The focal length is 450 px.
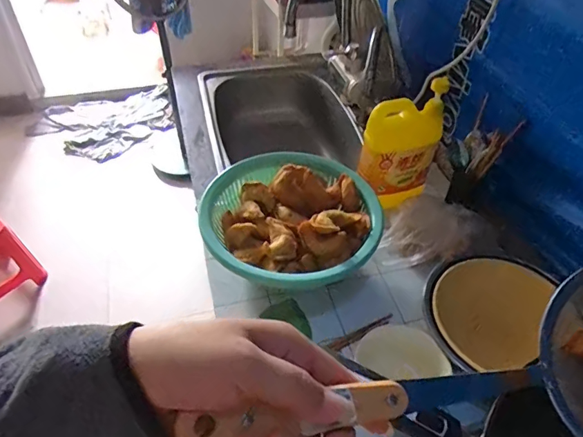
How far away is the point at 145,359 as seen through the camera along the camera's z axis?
20.4cm

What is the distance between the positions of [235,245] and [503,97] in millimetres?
493

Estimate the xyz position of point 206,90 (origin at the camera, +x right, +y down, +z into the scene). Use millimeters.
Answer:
(-217, -328, 1153)

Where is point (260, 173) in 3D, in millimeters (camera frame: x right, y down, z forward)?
(-55, -81, 810)

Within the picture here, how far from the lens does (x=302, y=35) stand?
5.141 ft

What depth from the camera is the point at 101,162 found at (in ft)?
6.817

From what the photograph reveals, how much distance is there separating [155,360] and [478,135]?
0.720 meters

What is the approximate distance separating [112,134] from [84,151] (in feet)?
0.512

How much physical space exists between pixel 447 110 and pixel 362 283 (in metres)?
0.416

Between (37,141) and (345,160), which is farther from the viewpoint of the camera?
(37,141)

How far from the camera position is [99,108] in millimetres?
2258

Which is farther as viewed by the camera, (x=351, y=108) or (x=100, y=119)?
(x=100, y=119)

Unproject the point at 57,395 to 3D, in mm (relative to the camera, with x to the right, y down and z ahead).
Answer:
(-117, 89, 226)

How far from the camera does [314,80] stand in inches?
48.17

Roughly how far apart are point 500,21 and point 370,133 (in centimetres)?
26.5

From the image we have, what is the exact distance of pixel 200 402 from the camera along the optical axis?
201 mm

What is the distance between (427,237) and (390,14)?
2.050ft

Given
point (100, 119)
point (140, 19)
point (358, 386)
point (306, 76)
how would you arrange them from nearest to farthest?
point (358, 386) < point (306, 76) < point (140, 19) < point (100, 119)

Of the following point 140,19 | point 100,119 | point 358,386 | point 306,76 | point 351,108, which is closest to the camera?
point 358,386

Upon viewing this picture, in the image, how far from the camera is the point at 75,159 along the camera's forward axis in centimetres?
212.1

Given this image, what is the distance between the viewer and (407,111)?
29.71 inches

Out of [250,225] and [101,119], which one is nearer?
[250,225]

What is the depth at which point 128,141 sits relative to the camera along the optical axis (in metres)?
2.117
